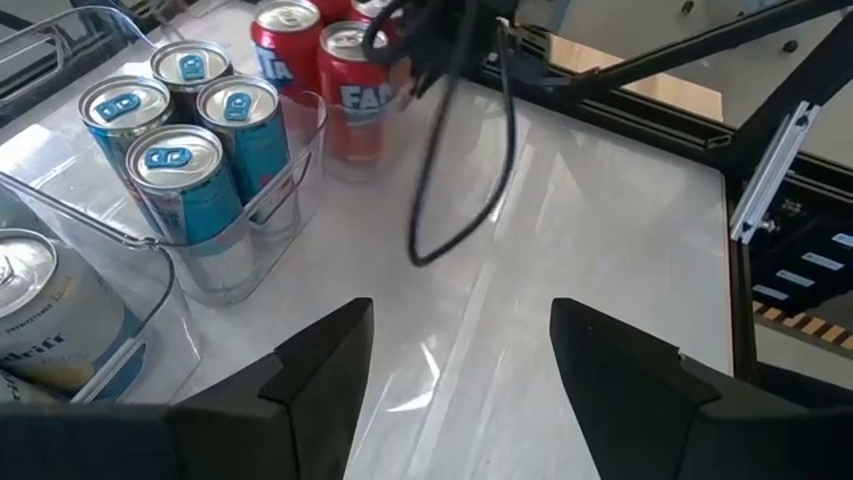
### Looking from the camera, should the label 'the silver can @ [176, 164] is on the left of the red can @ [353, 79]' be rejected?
No

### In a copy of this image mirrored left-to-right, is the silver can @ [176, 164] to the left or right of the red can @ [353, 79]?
Right

